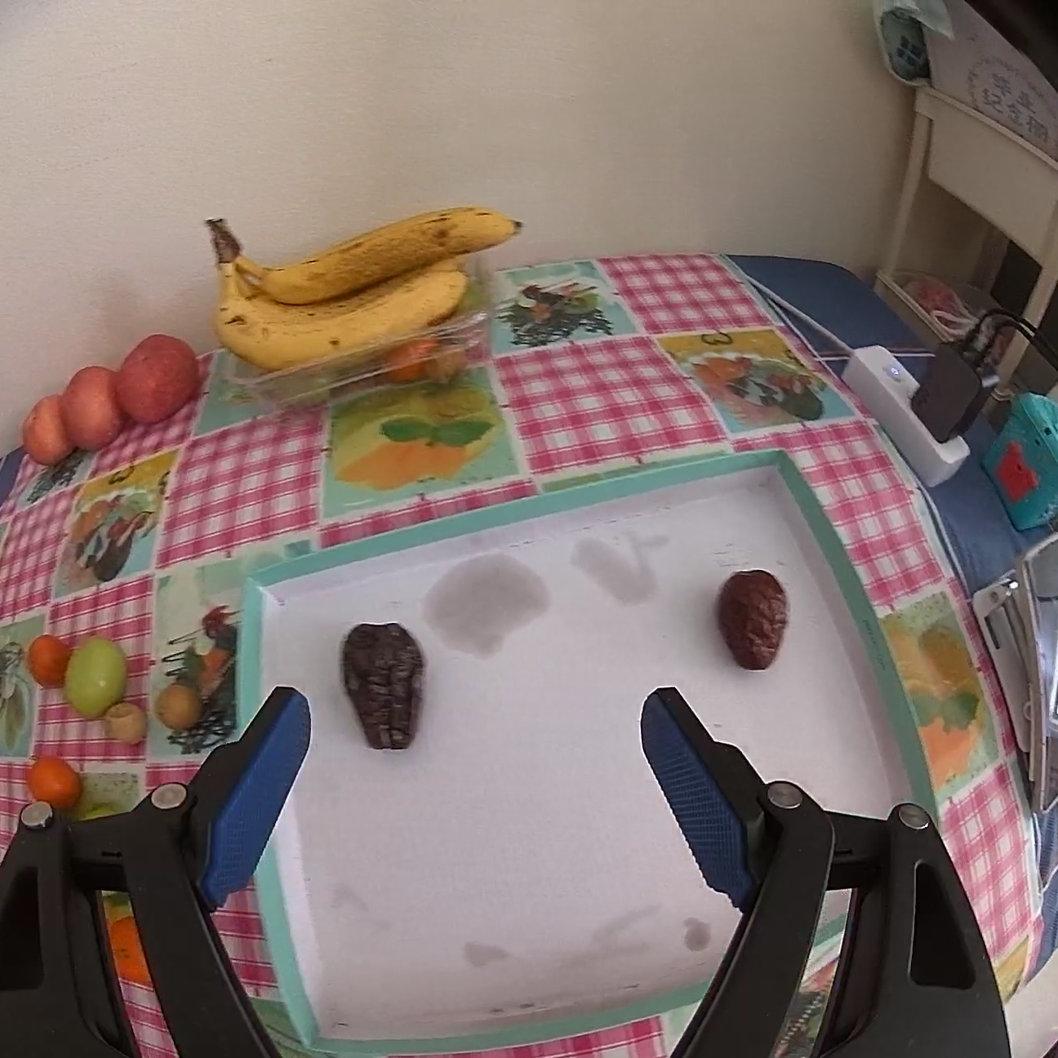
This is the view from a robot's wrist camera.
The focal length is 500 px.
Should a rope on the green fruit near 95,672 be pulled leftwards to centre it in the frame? No.
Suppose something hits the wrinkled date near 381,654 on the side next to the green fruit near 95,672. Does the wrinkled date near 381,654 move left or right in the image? Right.
